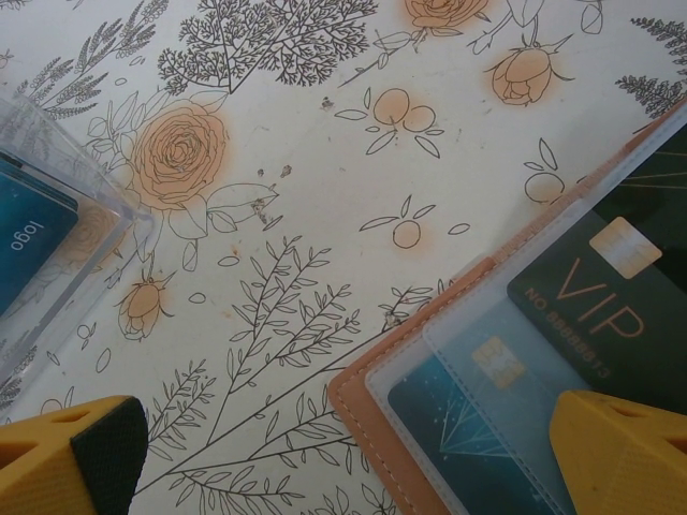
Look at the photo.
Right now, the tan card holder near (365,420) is 2.1 cm from the gripper tips.
